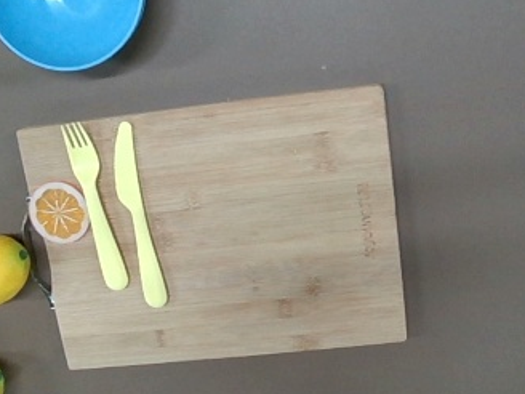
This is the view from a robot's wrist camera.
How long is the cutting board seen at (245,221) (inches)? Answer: about 13.4 in
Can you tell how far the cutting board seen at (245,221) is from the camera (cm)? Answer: about 56.5 cm
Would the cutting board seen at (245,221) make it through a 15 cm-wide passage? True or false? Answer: false
